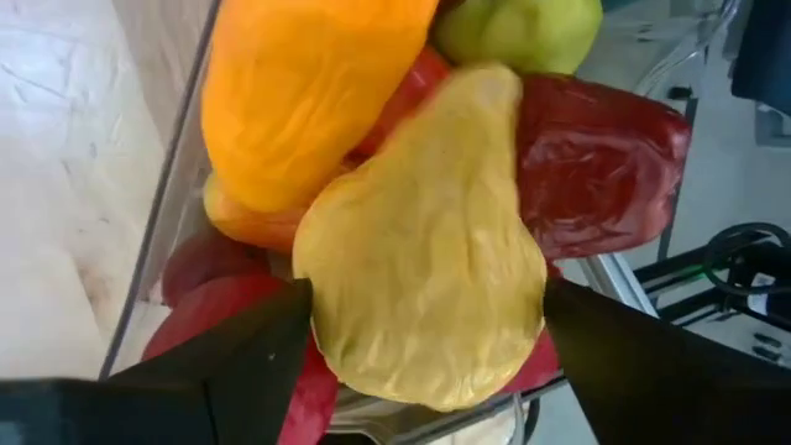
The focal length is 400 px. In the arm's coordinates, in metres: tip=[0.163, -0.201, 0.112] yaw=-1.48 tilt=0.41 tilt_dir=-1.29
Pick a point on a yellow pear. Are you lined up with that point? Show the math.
Yellow pear: pixel (427, 249)
Going straight down, the gripper lands at: (435, 296)
Offset right in the image ≈ -0.004 m
Offset up in the image ≈ 0.015 m
Image right, in the arm's axes = (cos(yaw), sin(yaw)) = (cos(-1.48), sin(-1.48)) = (0.091, -0.996)
Image up, in the arm's axes = (-sin(yaw), cos(yaw)) = (0.996, 0.091)
Move = offset right × image right + offset up × image up = -0.004 × (0.091, -0.996) + 0.015 × (0.996, 0.091) = (0.015, 0.005) m
New position = tip + move = (0.163, -0.201) + (0.015, 0.005) = (0.178, -0.196) m
Distance to move = √(0.015² + 0.005²) = 0.016 m
Lined up (within 0.02 m)? 0.016 < 0.02, so yes
